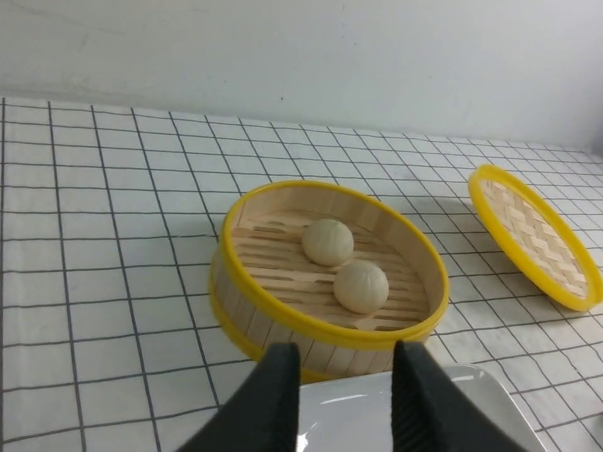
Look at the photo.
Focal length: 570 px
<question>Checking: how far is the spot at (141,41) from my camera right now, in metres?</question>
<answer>0.705</answer>
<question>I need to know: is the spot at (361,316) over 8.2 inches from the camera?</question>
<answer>Yes</answer>
